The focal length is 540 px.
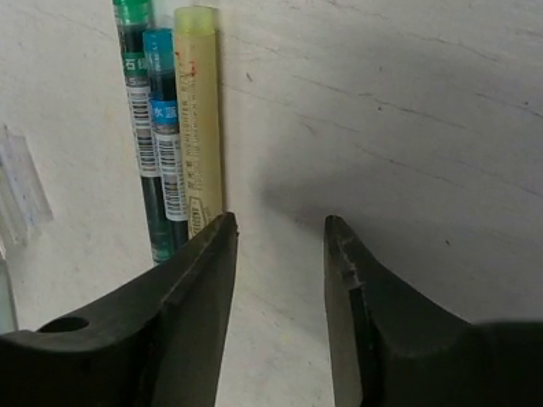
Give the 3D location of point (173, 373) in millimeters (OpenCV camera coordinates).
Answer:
(-15, 26, 84)

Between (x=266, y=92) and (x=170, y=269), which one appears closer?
(x=170, y=269)

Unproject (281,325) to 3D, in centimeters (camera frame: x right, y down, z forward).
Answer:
(0.4, 4.0, 18.1)

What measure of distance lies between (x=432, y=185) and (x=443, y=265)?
22mm

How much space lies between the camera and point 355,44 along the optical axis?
4.83 inches

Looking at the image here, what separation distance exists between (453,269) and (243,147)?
0.067 meters

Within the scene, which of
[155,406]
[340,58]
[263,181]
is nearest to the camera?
[155,406]

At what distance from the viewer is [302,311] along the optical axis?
0.172m

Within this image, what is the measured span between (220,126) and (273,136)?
1.9 cm

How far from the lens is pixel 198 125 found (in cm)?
15.2

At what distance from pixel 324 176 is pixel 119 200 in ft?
0.309

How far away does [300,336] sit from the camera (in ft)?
0.584

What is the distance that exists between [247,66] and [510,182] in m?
0.073

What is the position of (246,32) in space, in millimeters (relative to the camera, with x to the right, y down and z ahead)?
(-7, -45, 139)

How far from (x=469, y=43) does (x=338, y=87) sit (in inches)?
1.34

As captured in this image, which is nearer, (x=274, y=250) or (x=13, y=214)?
(x=274, y=250)

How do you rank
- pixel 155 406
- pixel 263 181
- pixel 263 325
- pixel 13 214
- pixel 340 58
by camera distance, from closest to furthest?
pixel 155 406, pixel 340 58, pixel 263 181, pixel 263 325, pixel 13 214

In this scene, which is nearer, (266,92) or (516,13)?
(516,13)

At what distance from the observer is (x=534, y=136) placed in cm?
10.8

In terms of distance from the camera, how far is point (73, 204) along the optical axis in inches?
8.92

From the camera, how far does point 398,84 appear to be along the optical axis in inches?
4.75

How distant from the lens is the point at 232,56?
145mm

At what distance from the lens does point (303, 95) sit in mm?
137
